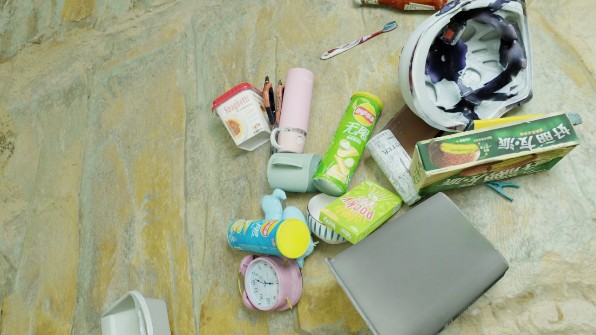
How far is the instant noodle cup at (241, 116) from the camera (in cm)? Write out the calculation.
Edge pixels: (230, 89), (265, 142)
Real size parallel to the image plane ≈ 15.0 cm
Size in pixels = √((265 - 230)² + (142 - 89)²) = 64 px
Focal length ≈ 430 px
Distance = focal length · real size / size in pixels = 430 · 15.0 / 64 = 100.8 cm
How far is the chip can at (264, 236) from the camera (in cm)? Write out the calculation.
Edge pixels: (227, 238), (310, 238)
Real size parallel to the image plane ≈ 16.3 cm
Size in pixels = 310 - 227 = 83 px
Distance = focal length · real size / size in pixels = 430 · 16.3 / 83 = 84.4 cm
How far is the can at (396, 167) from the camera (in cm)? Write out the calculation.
Edge pixels: (374, 135), (420, 199)
Real size parallel to the image plane ≈ 15.0 cm
Size in pixels = √((420 - 374)² + (199 - 135)²) = 79 px
Distance = focal length · real size / size in pixels = 430 · 15.0 / 79 = 81.6 cm
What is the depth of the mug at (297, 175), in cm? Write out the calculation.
Edge pixels: (267, 168), (318, 167)
Real size parallel to the image plane ≈ 10.6 cm
Size in pixels = √((318 - 267)² + (168 - 167)²) = 51 px
Distance = focal length · real size / size in pixels = 430 · 10.6 / 51 = 89.4 cm
